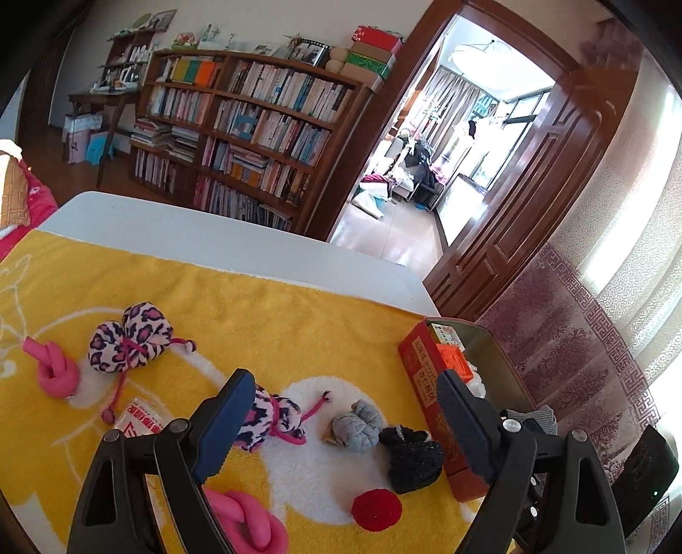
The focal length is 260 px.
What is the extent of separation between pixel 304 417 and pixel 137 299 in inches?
8.89

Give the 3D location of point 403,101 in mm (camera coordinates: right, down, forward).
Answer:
(322, -1105, 1122)

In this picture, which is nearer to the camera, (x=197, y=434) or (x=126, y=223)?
(x=197, y=434)

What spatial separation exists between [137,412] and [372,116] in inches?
58.43

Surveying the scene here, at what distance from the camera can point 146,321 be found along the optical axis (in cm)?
17.7

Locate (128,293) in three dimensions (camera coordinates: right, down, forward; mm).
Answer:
(-249, -8, 226)

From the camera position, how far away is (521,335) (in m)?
0.69

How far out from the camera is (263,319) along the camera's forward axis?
298 mm

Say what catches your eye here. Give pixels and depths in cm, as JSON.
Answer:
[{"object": "white table", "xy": [213, 230], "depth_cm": 38.8}, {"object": "yellow towel", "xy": [273, 307], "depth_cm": 31.9}, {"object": "black sock ball", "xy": [411, 458], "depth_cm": 19.7}, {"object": "bookcase", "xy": [252, 128], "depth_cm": 115.4}, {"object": "grey sock ball", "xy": [356, 426], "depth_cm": 20.6}, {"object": "sachet", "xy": [139, 420], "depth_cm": 12.5}]

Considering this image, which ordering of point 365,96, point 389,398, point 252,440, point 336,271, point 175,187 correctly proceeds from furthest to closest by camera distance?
point 175,187 > point 365,96 > point 336,271 > point 389,398 > point 252,440

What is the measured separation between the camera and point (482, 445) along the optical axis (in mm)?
66

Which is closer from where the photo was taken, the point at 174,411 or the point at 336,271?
the point at 174,411

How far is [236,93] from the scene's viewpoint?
3.389 feet

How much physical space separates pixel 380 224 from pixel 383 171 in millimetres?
1224

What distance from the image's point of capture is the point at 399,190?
3774 mm

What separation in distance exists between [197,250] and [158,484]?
0.31 m

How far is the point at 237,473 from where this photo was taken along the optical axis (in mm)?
163

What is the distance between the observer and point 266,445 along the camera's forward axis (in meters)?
0.19
